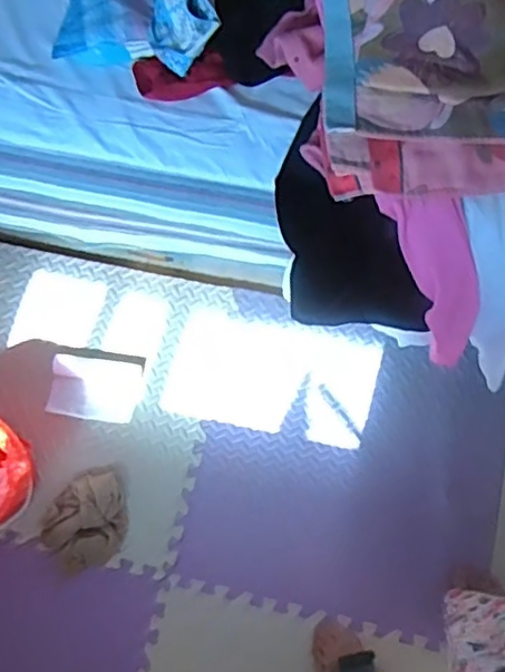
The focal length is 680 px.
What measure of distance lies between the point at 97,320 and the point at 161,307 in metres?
0.131

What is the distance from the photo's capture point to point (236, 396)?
1.351 m

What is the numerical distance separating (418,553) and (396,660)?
18.2 centimetres

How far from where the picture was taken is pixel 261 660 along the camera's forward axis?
1.222 m

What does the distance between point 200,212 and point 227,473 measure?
0.521 m

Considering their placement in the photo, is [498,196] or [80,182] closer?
[498,196]

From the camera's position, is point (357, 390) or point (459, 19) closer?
point (459, 19)

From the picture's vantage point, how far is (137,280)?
1.403 meters

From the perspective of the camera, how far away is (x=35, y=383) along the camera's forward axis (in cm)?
136.9

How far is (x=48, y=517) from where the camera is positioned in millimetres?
1292

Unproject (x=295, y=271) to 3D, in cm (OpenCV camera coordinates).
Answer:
(6.8, -10.1, 106.1)

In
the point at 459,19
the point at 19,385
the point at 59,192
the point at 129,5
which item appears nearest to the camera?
the point at 459,19

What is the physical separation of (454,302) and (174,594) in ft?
2.408

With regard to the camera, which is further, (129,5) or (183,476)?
(183,476)

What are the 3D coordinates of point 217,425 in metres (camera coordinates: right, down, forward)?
(-0.067, 0.173, 1.340)

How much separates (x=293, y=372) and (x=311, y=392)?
0.053 metres

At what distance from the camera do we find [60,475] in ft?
4.352

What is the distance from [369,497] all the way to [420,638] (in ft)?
0.820

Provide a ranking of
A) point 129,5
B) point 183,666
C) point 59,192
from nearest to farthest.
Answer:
point 129,5
point 59,192
point 183,666

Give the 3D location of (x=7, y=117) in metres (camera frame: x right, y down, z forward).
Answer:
(-0.355, -0.317, 0.986)

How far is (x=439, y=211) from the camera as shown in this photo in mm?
883

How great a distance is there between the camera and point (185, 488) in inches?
51.65

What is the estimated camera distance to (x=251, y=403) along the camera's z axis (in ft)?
4.407
